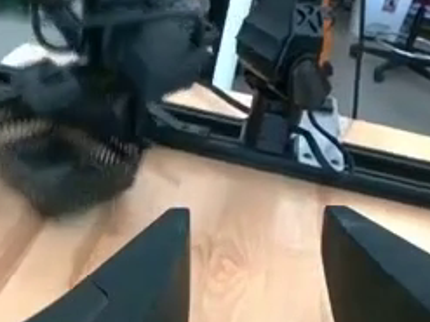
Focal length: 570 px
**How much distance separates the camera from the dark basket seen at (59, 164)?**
47.8 cm

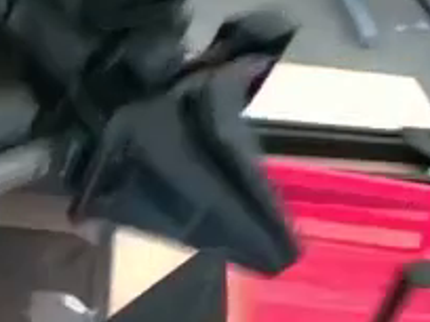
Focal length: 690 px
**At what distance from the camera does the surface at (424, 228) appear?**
44.3 cm

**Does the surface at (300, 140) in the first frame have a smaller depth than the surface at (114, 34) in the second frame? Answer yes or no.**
no

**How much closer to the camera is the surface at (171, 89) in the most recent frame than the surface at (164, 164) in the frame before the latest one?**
32.7 cm

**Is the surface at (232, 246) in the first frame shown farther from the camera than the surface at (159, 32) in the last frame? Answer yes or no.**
yes

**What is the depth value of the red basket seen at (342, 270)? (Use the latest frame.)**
43.7 cm

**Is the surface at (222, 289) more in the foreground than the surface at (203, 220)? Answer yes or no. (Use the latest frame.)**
yes

